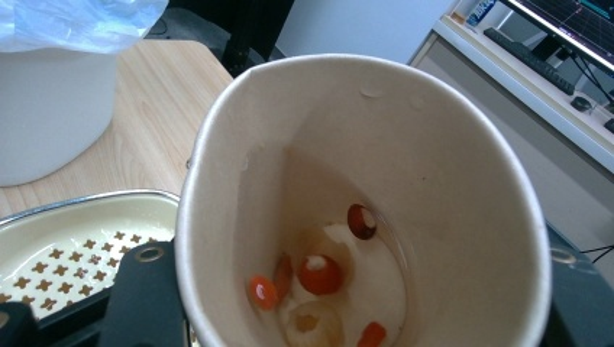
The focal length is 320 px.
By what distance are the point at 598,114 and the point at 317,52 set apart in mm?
1254

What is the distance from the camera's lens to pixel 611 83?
143.6 cm

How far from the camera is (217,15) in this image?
5.296 ft

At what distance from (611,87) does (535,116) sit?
2.351 feet

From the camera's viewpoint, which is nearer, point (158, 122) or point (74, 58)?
point (74, 58)

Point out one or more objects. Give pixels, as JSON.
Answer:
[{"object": "cup", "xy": [377, 195]}]

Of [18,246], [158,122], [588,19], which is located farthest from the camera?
[588,19]

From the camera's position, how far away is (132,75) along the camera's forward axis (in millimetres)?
490

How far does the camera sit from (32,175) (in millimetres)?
319

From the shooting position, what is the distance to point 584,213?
3.496ft

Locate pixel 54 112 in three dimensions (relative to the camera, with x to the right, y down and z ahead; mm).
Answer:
(-236, -57, 293)

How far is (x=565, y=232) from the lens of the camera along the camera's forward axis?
3.670 feet

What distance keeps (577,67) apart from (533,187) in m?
0.80

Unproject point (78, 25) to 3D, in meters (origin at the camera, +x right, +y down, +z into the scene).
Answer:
(-0.167, -0.109, 0.230)

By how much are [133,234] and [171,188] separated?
164mm

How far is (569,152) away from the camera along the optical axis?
3.443ft

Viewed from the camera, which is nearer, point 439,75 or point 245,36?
point 439,75

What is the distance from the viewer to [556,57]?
1555 mm
